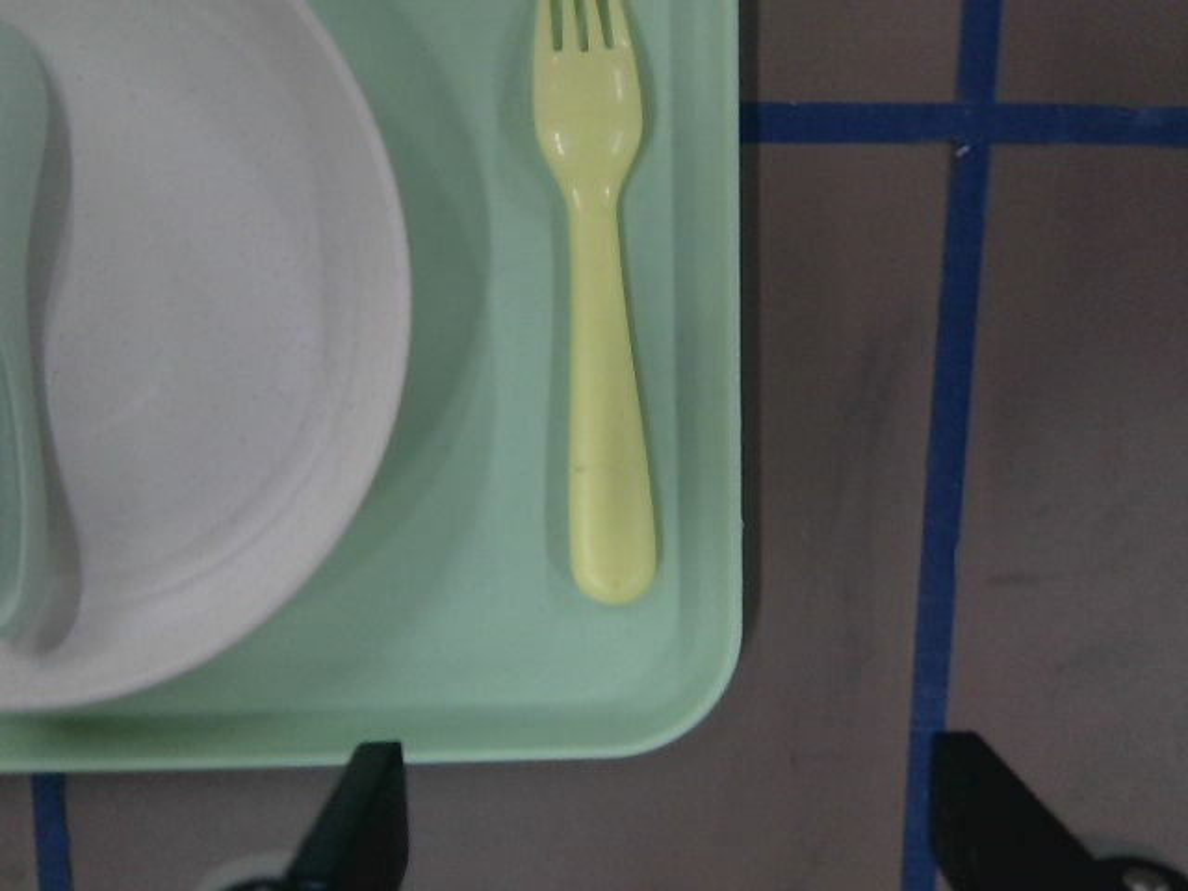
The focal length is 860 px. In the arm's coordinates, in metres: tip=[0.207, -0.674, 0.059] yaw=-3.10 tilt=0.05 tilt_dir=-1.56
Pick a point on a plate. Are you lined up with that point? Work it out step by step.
Plate: at (219, 264)
Spot straight below the gripper: (644, 650)
Error right in the picture ≈ -0.105 m
Error up in the picture ≈ 0.103 m
Picture right, in the arm's axes = (cos(yaw), sin(yaw)) = (cos(-3.10), sin(-3.10)) = (-0.999, -0.042)
Picture up, in the arm's axes = (-sin(yaw), cos(yaw)) = (0.042, -0.999)
Move = error right × picture right + error up × picture up = -0.105 × (-0.999, -0.042) + 0.103 × (0.042, -0.999) = (0.109, -0.098) m
Goal = tip + move = (0.207, -0.674) + (0.109, -0.098) = (0.316, -0.772) m
Length of the move = √(0.109² + (-0.098)²) = 0.147 m
Lined up (within 0.02 m)? 0.147 ≥ 0.02, so no
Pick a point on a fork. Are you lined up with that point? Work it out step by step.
Fork: at (587, 103)
Spot straight below the gripper: (644, 650)
Error right in the picture ≈ -0.011 m
Error up in the picture ≈ 0.139 m
Picture right, in the arm's axes = (cos(yaw), sin(yaw)) = (cos(-3.10), sin(-3.10)) = (-0.999, -0.042)
Picture up, in the arm's axes = (-sin(yaw), cos(yaw)) = (0.042, -0.999)
Move = error right × picture right + error up × picture up = -0.011 × (-0.999, -0.042) + 0.139 × (0.042, -0.999) = (0.017, -0.138) m
Goal = tip + move = (0.207, -0.674) + (0.017, -0.138) = (0.224, -0.812) m
Length of the move = √(0.017² + (-0.138)²) = 0.139 m
Lined up (within 0.02 m)? 0.139 ≥ 0.02, so no
